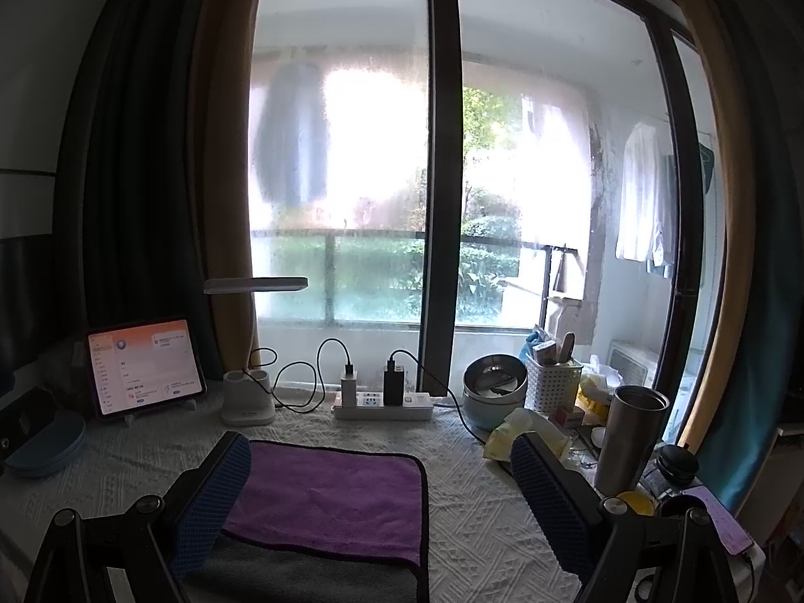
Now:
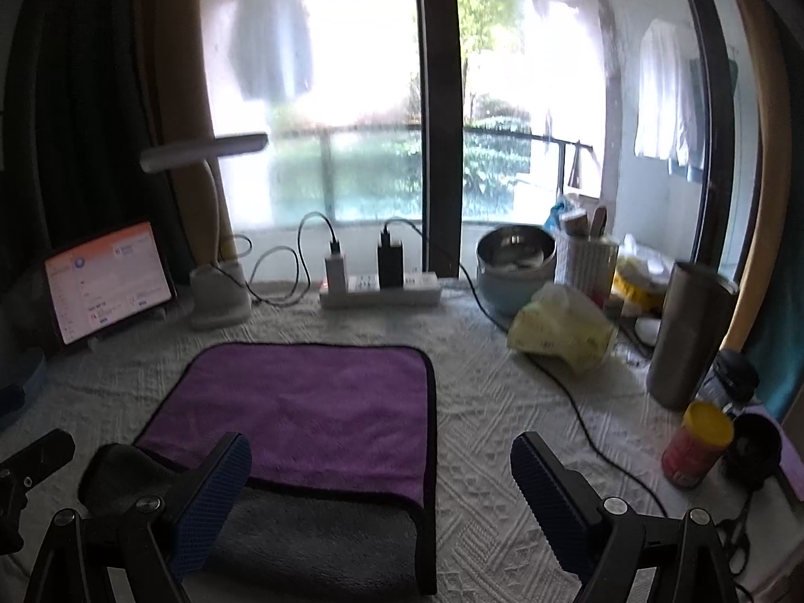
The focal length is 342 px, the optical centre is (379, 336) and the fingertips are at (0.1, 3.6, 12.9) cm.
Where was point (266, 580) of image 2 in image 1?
out of view
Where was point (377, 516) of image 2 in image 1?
[388, 572]
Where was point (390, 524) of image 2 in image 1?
[396, 577]
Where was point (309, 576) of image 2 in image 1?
out of view
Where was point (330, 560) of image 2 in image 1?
[359, 598]
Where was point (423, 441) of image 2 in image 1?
[418, 525]
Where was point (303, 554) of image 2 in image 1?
[340, 594]
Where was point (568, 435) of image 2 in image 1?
[525, 521]
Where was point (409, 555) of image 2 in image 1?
[412, 594]
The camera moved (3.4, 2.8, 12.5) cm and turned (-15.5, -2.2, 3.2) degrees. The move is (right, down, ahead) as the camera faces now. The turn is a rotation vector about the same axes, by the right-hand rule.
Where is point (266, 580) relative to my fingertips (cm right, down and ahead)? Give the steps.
Match in image 1: out of view, so can't triangulate
Depth by eye ≈ 16.8 cm
Right of the camera ≈ -7.2 cm
Down from the camera ≈ 15.6 cm
From the fingertips = (right, down, depth) − fingertips = (-7.2, 15.6, 16.8) − (0.1, 3.6, 12.9) = (-7.3, 12.0, 3.9) cm
If I closed now, would that point be between the fingertips? no
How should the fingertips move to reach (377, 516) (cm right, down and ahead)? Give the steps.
Match in image 1: (388, 572)
Lens distortion: too large to triangulate
Depth by eye ≈ 21.5 cm
Right of the camera ≈ -0.1 cm
Down from the camera ≈ 12.6 cm
From the fingertips = (right, down, depth) − fingertips = (-0.1, 12.6, 21.5) − (0.1, 3.6, 12.9) = (-0.2, 9.0, 8.6) cm
If I closed now, would that point be between the fingertips? no
